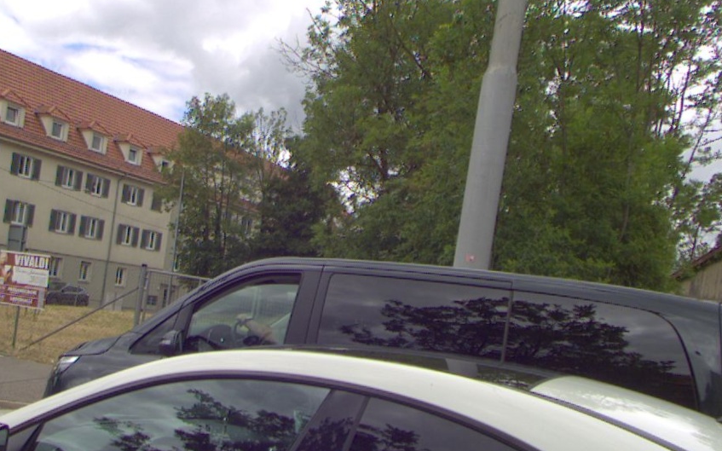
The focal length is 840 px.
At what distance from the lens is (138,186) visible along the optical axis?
201ft

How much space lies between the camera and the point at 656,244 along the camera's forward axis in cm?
1362

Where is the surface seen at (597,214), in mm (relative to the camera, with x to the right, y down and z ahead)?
(3365, -124, 12721)

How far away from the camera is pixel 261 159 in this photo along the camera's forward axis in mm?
45213

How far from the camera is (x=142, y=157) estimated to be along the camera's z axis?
204 feet

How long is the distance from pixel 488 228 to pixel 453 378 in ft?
25.6

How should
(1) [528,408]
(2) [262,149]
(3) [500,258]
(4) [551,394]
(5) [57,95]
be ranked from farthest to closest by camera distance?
(5) [57,95], (2) [262,149], (3) [500,258], (4) [551,394], (1) [528,408]

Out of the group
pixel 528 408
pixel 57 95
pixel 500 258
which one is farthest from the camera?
pixel 57 95

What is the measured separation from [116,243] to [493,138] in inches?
2095

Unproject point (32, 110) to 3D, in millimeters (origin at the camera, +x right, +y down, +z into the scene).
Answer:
(-21501, -7259, 53733)

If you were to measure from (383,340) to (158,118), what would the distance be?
229 ft

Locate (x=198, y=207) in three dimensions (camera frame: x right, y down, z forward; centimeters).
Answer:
(-834, -87, 4210)

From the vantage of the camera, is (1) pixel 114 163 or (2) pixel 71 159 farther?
(1) pixel 114 163

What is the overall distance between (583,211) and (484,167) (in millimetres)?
2703

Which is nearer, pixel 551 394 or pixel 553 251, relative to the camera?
pixel 551 394

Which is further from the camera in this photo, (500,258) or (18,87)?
(18,87)

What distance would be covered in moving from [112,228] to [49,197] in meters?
6.52

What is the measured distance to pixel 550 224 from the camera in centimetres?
1118

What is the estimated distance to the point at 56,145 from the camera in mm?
53279

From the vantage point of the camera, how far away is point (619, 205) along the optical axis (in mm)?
11652

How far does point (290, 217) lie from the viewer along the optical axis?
152 feet

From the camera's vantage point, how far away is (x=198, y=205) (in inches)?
1676

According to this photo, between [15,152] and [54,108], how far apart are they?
5040mm
